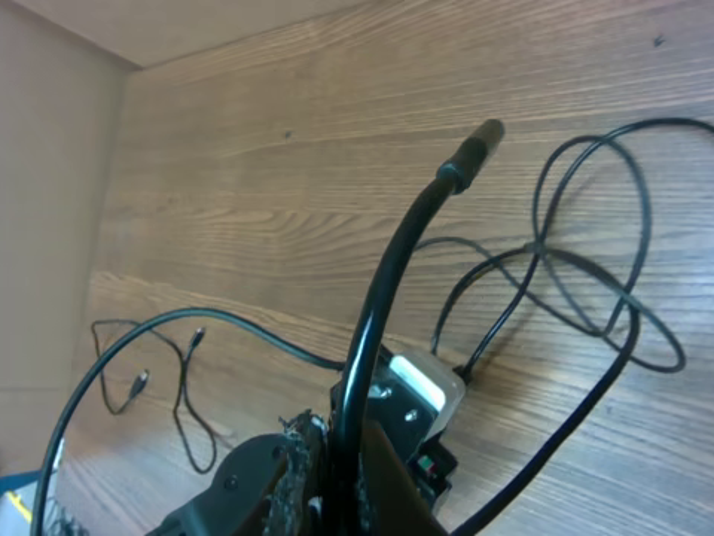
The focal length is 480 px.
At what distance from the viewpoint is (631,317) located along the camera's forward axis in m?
0.37

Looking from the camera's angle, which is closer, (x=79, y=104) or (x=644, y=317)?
(x=644, y=317)

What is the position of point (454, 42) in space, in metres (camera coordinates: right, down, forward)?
(0.099, -0.229, 0.487)

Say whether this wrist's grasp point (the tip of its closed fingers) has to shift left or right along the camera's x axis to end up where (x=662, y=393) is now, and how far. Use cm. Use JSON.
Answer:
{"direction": "right", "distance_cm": 22.2}

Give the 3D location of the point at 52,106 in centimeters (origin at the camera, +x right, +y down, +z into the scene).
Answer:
(-53.4, -28.3, 83.3)

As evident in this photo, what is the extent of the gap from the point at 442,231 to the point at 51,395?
0.79 m

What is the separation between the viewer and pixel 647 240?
0.37 meters

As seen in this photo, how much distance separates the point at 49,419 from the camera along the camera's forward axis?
0.87 metres

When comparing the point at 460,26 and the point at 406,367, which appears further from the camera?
the point at 460,26

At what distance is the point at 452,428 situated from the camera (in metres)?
0.44

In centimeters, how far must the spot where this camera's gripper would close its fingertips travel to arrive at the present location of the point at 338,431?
1.3

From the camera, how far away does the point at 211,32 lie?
27.64 inches

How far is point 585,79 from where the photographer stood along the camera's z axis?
0.41m

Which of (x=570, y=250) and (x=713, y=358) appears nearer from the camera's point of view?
(x=713, y=358)

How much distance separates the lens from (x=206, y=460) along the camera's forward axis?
0.64 metres

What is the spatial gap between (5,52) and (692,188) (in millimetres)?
969

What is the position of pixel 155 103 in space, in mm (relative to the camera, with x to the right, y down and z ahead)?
(-350, -286, 830)

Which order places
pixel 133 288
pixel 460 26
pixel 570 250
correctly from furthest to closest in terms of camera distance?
pixel 133 288 → pixel 460 26 → pixel 570 250

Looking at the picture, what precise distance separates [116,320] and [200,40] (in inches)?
18.82

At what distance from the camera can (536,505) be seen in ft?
1.28

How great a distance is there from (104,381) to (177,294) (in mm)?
245

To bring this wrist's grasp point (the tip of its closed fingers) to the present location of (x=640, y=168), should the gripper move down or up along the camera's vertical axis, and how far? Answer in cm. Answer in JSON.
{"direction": "up", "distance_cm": 11.1}

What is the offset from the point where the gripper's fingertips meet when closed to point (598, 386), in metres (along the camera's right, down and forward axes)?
(0.187, 0.057, 0.276)

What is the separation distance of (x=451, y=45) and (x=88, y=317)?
30.49 inches

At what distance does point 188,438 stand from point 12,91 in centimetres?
64.0

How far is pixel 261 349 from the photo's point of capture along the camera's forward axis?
600 mm

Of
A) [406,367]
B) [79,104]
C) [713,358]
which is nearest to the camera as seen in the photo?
[406,367]
